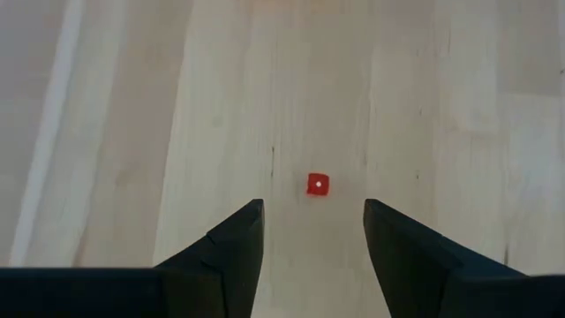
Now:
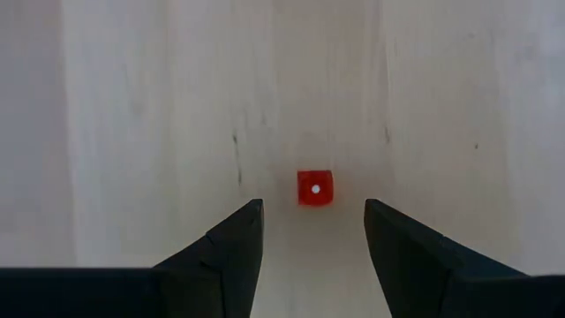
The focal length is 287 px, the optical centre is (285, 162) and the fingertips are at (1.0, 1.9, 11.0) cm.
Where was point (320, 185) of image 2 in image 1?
[321, 183]
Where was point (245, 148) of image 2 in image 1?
[278, 155]
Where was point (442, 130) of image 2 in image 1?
[398, 162]
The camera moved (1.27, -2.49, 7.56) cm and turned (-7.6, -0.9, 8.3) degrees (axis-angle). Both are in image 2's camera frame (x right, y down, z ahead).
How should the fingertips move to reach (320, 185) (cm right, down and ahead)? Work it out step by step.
Same point in image 1: (321, 183)
Lens distortion: small
Corrected for the turn = (321, 183) rotated by (7.6, 0.9, -8.3) degrees = (325, 139)
Parallax in y = 139 - 185 = -46 px
Pixels from centre = 139 - 162 = -23 px
Depth = (focal length * move down - pixels from centre * move ahead) / parallax = (287 * (-2.49) - (-23) * 7.56) / (-46) = (-714.63 - (-173.88)) / (-46) = -540.75 / (-46) = 11.8 cm
Right of the camera = (x - centre x) * depth / focal length = (320 - 285) * 11.8 / 287 = 1.4 cm
Down from the camera = (y - centre y) * depth / focal length = (185 - 162) * 11.8 / 287 = 0.9 cm
Offset = (right, down, depth) - fingertips = (1.4, 0.9, 11.8) - (1.0, 1.9, 11.0) = (0.4, -1.0, 0.8) cm
Would closing now pinch that exact spot? maybe
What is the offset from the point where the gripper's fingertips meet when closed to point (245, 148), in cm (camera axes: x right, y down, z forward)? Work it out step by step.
Same point in image 1: (278, 155)
Lens distortion: small
Corrected for the turn = (278, 155) rotated by (7.6, 0.9, -8.3) degrees = (279, 117)
Parallax in x = 279 - 245 = 34 px
Pixels from centre = 279 - 285 = -6 px
Depth = (focal length * move right - pixels from centre * move ahead) / parallax = (287 * 1.27 - (-6) * 7.56) / 34 = (364.49 - (-45.36)) / 34 = 409.85 / 34 = 12.1 cm
Right of the camera = (x - centre x) * depth / focal length = (245 - 285) * 12.1 / 287 = -1.7 cm
Down from the camera = (y - centre y) * depth / focal length = (148 - 162) * 12.1 / 287 = -0.6 cm
Offset = (right, down, depth) - fingertips = (-1.7, -0.6, 12.1) - (1.0, 1.9, 11.0) = (-2.7, -2.5, 1.1) cm
Would closing now pinch that exact spot? no
